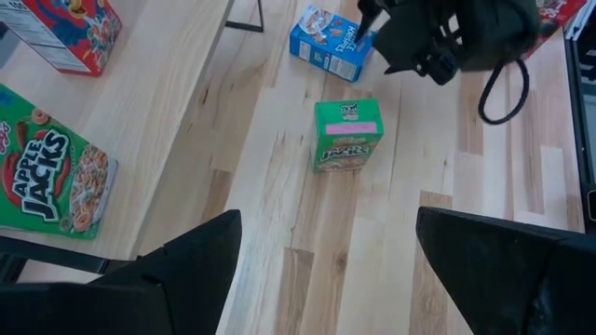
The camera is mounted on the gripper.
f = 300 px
How far laterally do the gripper fingers have to travel to be aligned with the green cereal box located at (348, 122) (inches)? 1.6 right
Homework: in the wrist camera image, how far above or below the gripper axis is the blue box located at (323, 33) (inches)? 3.8 up
Along the approach direction, how far is the green cereal box located at (348, 122) past the fingertips (inches)? 8.9
how far do the fingers have to go forward to get to the blue box located at (323, 33)
I need it in inches. 15.8
